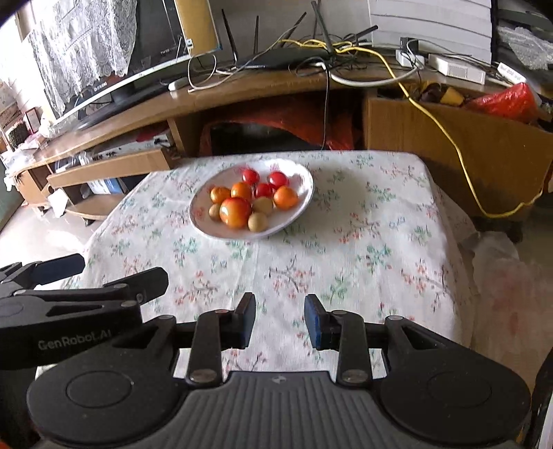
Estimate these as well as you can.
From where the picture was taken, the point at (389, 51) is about 541 millimetres away.
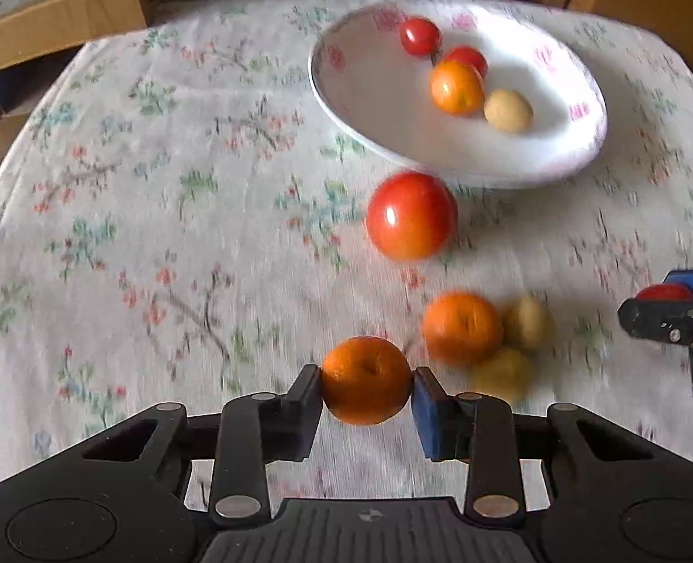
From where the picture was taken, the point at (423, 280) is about 210 millimetres away.
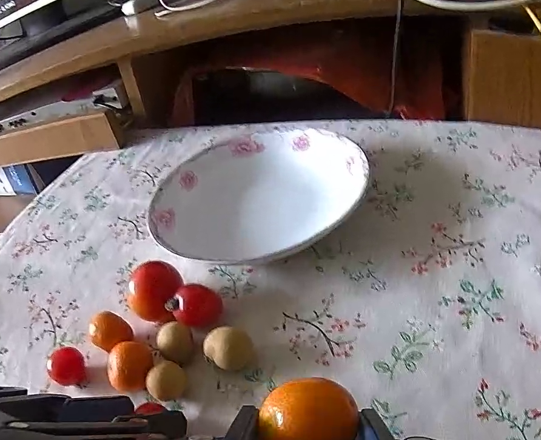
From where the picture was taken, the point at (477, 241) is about 305 millimetres away.
